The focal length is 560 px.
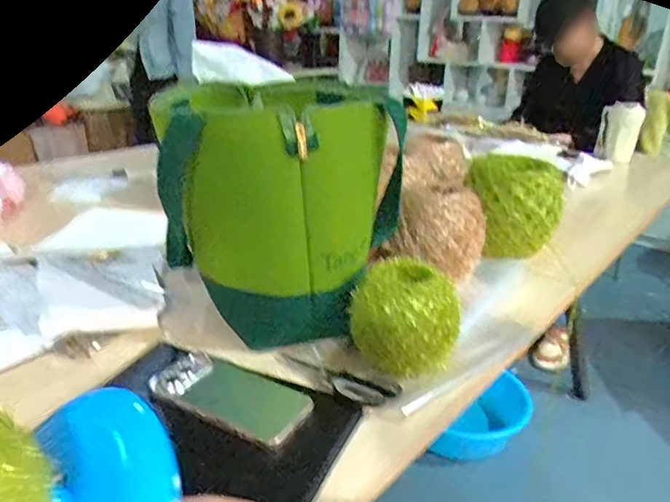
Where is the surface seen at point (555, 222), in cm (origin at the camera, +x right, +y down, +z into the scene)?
(35.7, -4.5, 90.3)

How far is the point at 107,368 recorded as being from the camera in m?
0.64

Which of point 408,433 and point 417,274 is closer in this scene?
point 408,433

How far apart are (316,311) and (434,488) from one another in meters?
1.09

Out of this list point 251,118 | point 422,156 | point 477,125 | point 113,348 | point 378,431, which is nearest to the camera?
point 378,431

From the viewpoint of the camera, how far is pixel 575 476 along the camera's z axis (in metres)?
1.57

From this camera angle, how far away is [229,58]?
4.123 feet

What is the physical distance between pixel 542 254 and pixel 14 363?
0.73 metres

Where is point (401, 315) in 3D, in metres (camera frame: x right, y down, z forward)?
(0.072, 0.069, 0.600)

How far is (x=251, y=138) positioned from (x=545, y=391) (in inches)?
54.49

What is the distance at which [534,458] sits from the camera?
1541mm

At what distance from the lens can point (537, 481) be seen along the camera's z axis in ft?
5.11

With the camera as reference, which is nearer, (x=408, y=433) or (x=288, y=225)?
(x=408, y=433)

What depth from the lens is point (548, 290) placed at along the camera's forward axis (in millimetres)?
880

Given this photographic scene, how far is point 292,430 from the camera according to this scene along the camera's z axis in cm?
51.3

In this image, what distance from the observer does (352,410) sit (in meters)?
0.56

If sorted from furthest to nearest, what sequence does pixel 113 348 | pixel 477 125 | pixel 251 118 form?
pixel 477 125
pixel 113 348
pixel 251 118

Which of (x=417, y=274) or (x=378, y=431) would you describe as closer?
(x=378, y=431)

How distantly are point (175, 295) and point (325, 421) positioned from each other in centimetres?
35.1

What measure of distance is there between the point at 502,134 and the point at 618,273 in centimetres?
89.2

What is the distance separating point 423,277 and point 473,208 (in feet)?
0.76

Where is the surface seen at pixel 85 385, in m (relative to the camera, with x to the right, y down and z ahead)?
(-0.275, 0.148, 0.615)

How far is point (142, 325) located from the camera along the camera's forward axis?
0.70 meters
